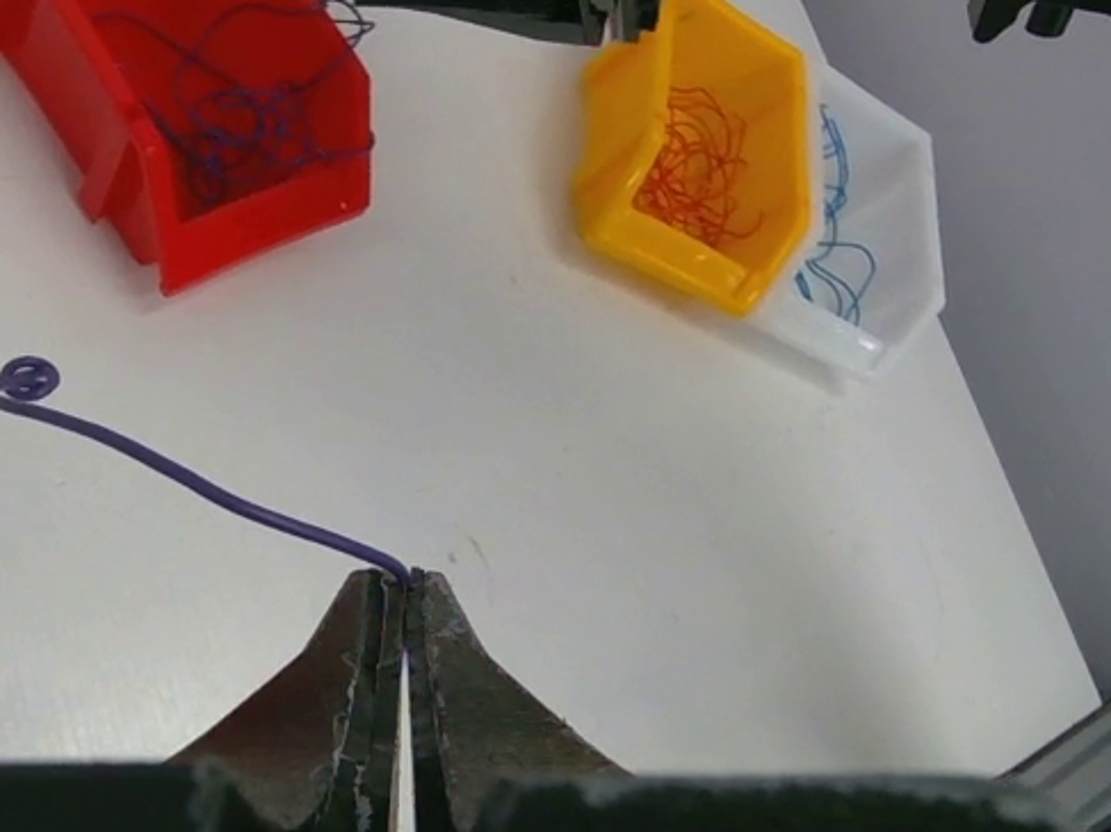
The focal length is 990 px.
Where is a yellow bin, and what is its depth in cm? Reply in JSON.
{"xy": [708, 71], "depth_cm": 64.3}
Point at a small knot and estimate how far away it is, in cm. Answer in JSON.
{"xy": [30, 379], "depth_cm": 40.8}
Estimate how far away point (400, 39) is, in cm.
57.0
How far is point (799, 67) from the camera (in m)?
0.620
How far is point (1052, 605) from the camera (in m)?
0.714
